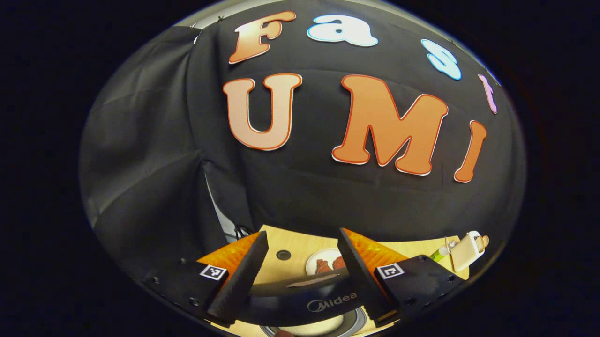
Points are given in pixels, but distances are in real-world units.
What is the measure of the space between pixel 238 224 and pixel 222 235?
0.587 feet

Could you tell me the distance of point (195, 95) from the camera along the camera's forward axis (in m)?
0.47

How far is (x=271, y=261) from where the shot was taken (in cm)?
45.6

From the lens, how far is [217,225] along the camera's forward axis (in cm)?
81.6

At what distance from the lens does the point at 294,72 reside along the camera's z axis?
0.35m

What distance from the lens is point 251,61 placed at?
1.175 feet

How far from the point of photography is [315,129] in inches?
16.63

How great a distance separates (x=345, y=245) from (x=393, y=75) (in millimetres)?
475

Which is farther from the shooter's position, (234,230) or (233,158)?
(234,230)

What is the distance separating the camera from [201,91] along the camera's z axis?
466mm

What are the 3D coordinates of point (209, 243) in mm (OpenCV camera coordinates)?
(-588, 535, 736)

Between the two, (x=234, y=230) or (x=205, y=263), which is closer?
(x=205, y=263)

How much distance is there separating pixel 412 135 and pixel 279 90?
0.43 metres

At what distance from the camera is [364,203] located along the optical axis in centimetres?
49.7

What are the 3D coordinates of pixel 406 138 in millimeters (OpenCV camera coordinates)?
(313, -107, 352)

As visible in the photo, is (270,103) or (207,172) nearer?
(270,103)

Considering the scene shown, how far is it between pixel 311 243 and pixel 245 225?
53.1 cm
